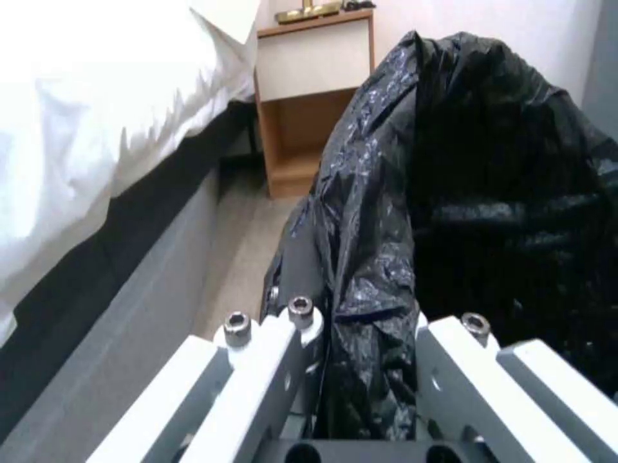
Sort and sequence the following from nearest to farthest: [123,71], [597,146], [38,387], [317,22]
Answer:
[597,146]
[38,387]
[123,71]
[317,22]

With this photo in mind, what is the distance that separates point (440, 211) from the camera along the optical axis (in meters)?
0.201

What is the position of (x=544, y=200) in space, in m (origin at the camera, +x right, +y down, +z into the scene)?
(0.147, -0.016, 0.194)

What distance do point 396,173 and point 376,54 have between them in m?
1.246

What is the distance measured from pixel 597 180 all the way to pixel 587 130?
0.024m

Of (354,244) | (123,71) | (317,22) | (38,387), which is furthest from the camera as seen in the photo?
(317,22)

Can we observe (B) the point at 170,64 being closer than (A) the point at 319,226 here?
No

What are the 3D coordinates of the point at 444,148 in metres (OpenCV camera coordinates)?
(0.076, -0.036, 0.175)

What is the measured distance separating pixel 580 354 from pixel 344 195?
20.3cm

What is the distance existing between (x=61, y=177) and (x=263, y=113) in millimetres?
787

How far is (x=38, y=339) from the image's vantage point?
1.130ft

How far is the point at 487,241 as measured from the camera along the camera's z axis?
0.210m

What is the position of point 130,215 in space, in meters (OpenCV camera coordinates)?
(-0.292, -0.023, 0.506)

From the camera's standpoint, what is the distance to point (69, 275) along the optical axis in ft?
1.265

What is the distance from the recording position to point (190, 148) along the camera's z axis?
71.7cm

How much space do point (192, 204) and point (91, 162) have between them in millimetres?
358

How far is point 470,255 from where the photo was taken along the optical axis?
0.216 metres

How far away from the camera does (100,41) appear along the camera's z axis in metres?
0.404

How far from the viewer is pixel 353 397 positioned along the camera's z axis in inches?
3.61

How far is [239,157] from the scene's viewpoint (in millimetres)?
1423

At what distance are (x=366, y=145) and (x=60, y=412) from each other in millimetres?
422

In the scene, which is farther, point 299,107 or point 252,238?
point 299,107

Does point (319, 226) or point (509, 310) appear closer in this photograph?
point (319, 226)
